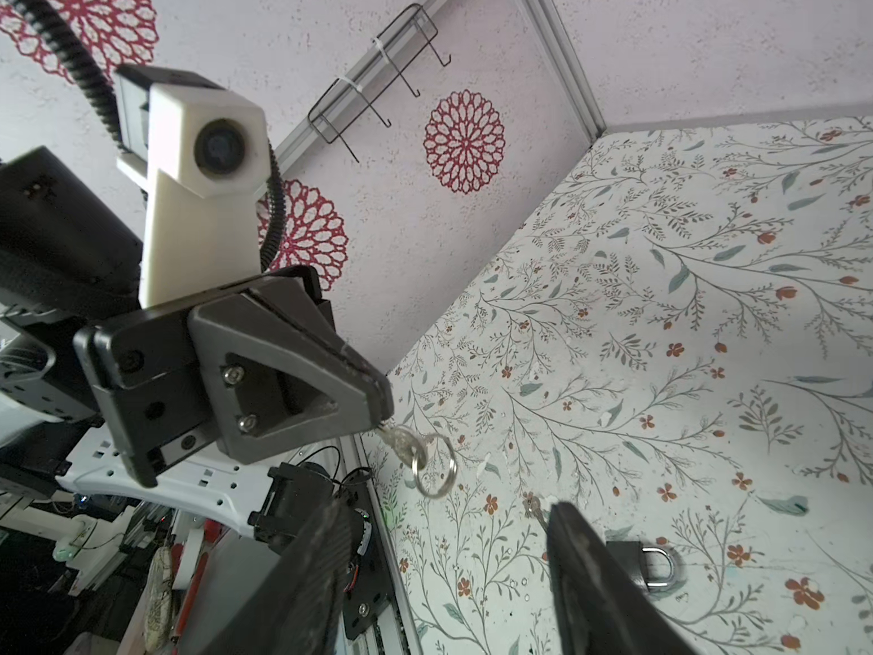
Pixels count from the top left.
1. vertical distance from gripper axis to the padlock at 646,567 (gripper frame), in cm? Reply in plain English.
Target offset 21.7 centimeters down.
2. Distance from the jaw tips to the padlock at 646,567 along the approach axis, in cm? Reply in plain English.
Close to 11.5 centimeters.
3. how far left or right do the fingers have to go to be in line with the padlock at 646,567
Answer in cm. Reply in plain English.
Looks like 15.7 centimeters to the right.
